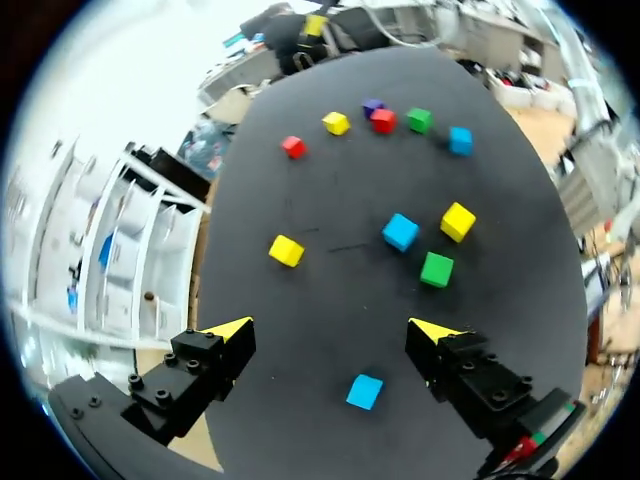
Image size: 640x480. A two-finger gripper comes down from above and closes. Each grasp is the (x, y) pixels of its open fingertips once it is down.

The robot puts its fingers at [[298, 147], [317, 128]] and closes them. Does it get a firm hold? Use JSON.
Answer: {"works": false, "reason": "finger_hits_object"}

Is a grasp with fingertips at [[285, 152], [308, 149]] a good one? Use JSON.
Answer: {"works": true}

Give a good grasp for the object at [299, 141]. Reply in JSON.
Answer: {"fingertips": [[283, 162], [308, 139]]}

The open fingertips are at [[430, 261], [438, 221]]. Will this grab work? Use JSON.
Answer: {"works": false, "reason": "misses"}

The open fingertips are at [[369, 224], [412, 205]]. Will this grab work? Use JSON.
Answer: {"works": false, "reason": "slips"}

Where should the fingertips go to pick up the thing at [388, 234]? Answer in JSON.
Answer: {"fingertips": [[384, 225], [418, 248]]}

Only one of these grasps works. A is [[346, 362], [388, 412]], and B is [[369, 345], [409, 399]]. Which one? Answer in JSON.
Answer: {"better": "A", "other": "misses"}

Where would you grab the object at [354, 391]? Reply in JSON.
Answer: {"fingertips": [[347, 381], [387, 394]]}

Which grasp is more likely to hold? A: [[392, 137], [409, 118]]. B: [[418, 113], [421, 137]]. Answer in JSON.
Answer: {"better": "B", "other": "finger_hits_object"}

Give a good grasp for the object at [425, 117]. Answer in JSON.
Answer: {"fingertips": [[406, 118], [436, 128]]}

